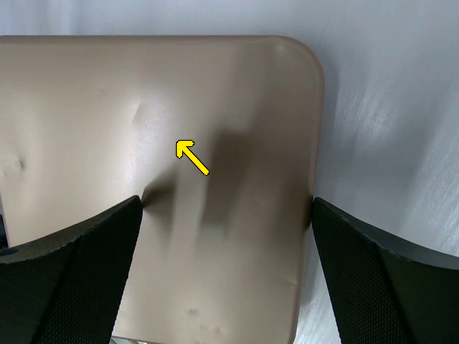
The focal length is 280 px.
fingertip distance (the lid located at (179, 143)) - 4 cm
